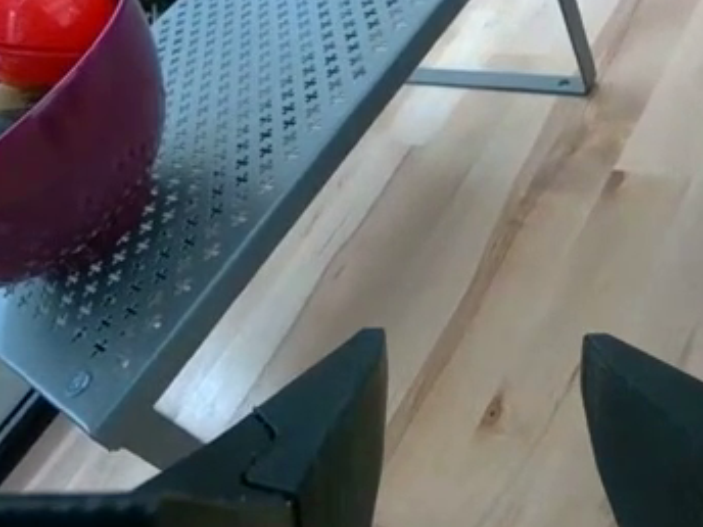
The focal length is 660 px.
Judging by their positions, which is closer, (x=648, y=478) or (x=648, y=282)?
(x=648, y=478)

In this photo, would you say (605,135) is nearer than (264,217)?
No

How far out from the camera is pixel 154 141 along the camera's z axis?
25.2 centimetres

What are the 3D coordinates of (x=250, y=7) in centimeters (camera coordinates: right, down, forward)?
(-5.4, -14.0, 36.3)

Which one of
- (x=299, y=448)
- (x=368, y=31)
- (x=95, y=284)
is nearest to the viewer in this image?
(x=299, y=448)

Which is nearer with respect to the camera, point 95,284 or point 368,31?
point 95,284

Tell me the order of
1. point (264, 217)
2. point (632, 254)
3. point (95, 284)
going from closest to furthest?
point (264, 217), point (95, 284), point (632, 254)

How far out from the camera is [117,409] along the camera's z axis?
8.53 inches

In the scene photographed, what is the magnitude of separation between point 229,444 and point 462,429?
0.25 meters

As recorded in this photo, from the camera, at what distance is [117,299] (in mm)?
250

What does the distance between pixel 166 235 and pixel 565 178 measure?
0.727 feet

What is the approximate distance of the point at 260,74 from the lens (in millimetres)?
309

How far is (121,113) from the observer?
0.23 meters

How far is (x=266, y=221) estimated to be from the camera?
24.0cm

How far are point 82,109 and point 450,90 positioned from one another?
12.03 inches

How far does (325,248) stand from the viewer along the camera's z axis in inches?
16.67

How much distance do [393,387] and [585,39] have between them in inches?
9.14

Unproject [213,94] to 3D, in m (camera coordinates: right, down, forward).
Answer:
(-0.064, -0.080, 0.319)

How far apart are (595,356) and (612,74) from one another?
355mm

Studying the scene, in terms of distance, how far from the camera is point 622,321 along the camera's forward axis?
295 millimetres

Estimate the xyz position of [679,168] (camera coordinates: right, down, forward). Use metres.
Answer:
(0.173, -0.050, 0.331)

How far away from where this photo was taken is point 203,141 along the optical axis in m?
0.29

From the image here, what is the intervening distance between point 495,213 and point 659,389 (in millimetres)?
302
